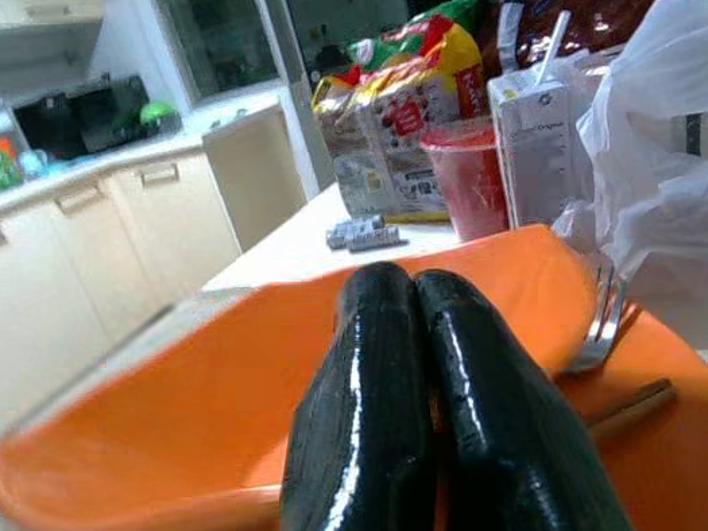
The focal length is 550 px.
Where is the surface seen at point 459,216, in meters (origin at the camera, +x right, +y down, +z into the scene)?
(0.075, -0.034, 0.383)

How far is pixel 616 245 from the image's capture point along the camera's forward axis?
0.238 m

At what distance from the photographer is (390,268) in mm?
91

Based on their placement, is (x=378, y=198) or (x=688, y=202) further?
(x=378, y=198)

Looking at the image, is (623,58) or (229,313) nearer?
(623,58)

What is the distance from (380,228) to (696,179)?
26.7 centimetres

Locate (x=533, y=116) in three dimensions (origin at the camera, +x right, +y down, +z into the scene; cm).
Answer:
(8.8, -7.3, 26.2)

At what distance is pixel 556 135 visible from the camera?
261mm

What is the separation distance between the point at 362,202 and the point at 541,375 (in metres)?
0.454

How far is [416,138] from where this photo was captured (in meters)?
0.442

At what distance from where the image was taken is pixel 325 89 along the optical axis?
1.664 feet

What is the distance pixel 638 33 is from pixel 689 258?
0.099 metres

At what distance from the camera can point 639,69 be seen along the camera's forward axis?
207mm

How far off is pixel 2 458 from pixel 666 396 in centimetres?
23.4

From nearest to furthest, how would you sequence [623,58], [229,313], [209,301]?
[623,58]
[229,313]
[209,301]

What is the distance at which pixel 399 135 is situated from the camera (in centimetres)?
45.0

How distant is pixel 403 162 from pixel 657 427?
31.5 centimetres

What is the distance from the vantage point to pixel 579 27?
384mm

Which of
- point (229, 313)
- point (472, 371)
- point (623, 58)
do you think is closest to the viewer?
point (472, 371)

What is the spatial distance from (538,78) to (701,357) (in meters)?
0.148

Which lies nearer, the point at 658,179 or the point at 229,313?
the point at 658,179

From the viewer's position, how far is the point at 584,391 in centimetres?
21.5

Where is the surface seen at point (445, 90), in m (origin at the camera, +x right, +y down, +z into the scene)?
(0.072, -0.136, 0.421)
